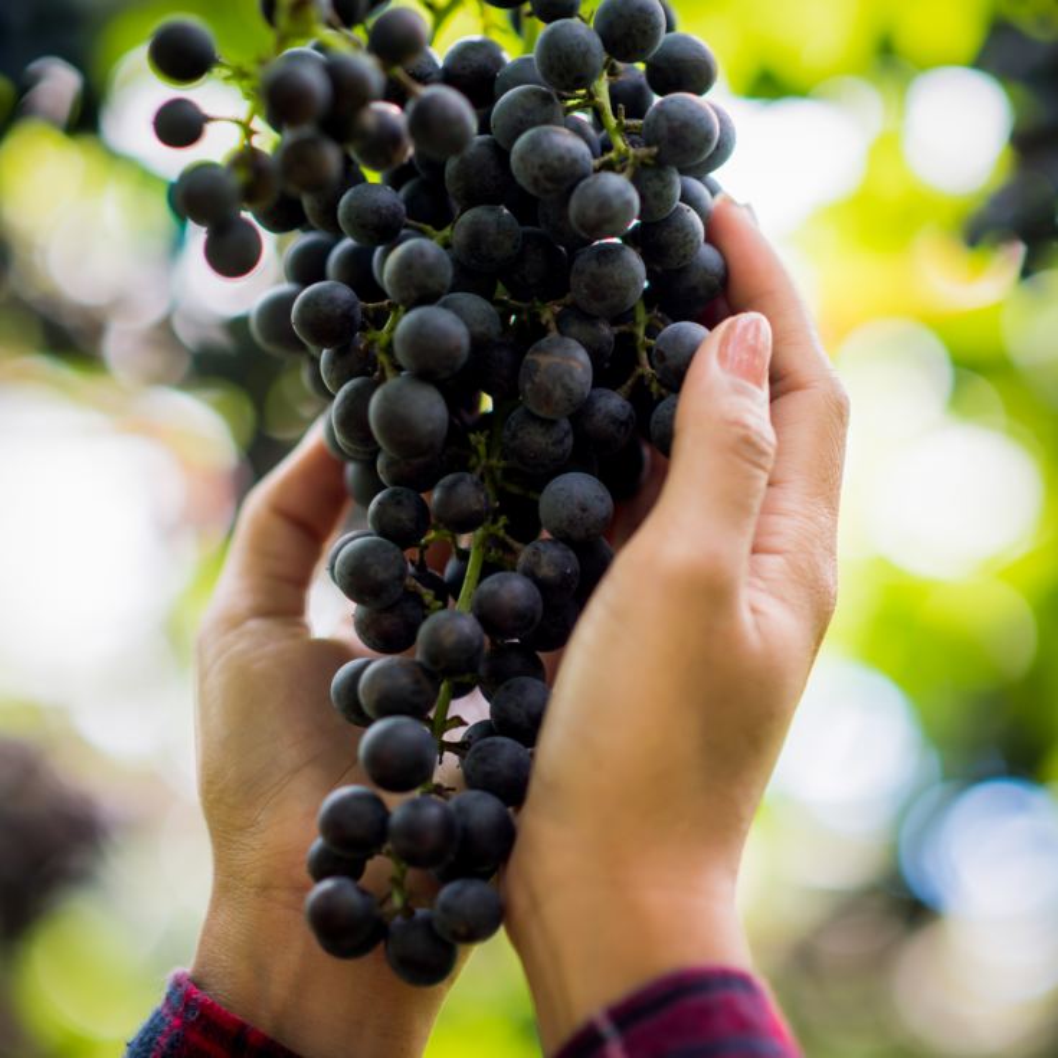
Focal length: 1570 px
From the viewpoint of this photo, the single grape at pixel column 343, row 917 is 30 cm away.
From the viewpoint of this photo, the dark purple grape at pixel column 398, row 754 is 31 cm away.
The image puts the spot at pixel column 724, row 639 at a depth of 32 cm.
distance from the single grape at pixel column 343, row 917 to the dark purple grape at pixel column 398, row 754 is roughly 3 cm
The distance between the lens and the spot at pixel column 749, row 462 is 33 cm.
